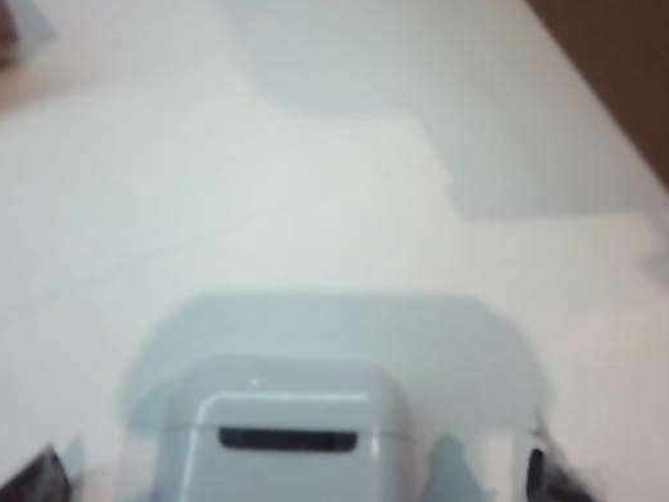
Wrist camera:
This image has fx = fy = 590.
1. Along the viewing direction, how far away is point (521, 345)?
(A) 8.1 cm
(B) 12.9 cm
(B)
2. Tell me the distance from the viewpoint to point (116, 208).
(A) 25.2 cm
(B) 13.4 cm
(B)
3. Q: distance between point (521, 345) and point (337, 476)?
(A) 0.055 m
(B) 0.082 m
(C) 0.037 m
(A)
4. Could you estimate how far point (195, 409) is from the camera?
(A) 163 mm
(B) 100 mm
(B)
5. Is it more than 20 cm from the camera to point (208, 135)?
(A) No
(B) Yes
(A)
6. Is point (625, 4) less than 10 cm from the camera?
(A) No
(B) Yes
(A)
